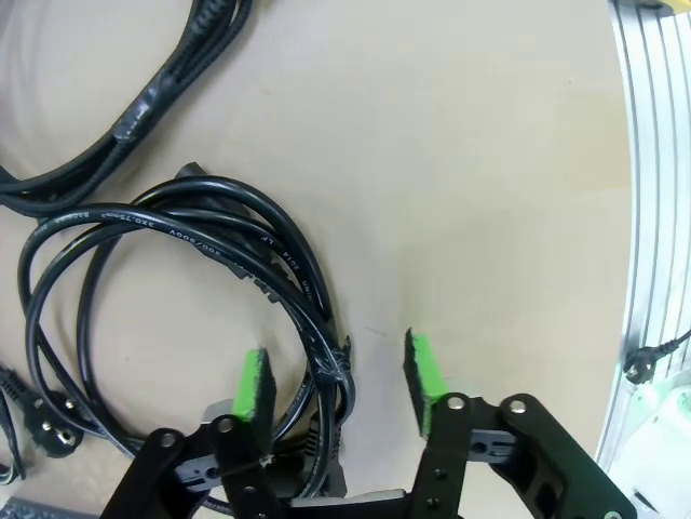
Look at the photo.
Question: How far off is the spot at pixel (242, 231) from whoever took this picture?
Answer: The spot at pixel (242, 231) sits about 5.4in away.

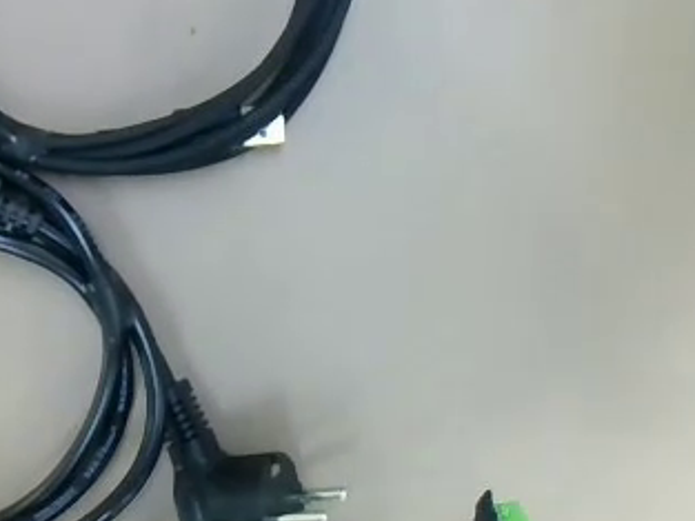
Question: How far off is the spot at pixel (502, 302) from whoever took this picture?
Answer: The spot at pixel (502, 302) sits about 10.3in away.

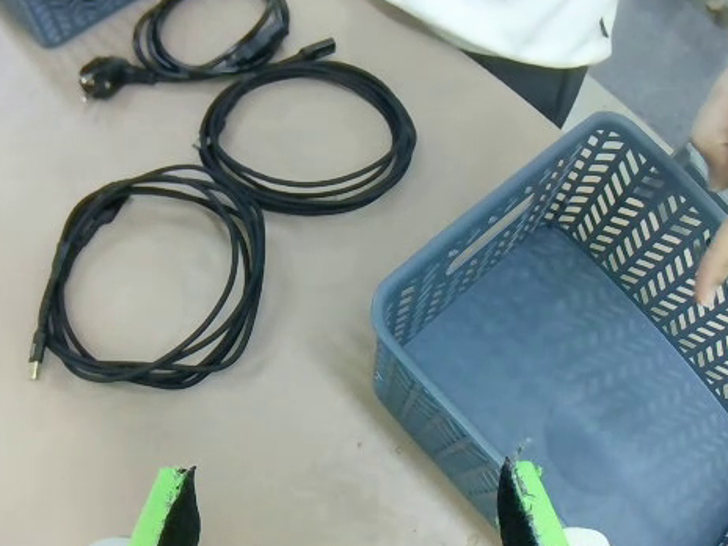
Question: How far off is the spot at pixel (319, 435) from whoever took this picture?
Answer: The spot at pixel (319, 435) sits about 14.1in away.

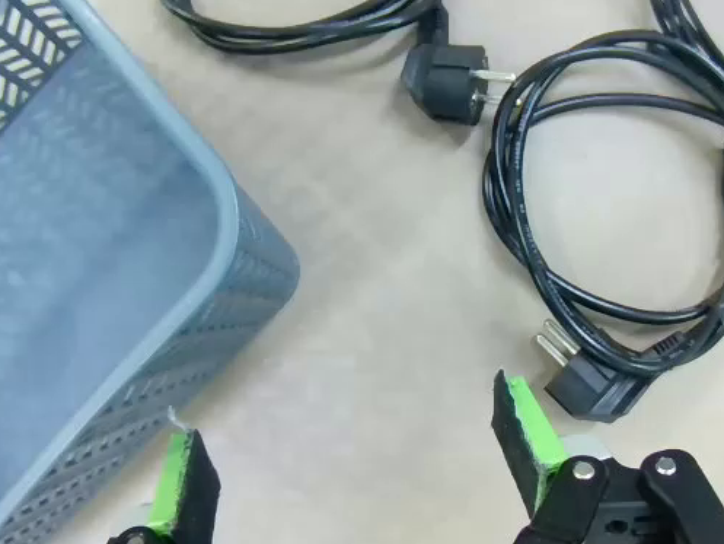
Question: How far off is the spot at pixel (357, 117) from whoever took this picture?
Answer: The spot at pixel (357, 117) sits about 9.7in away.

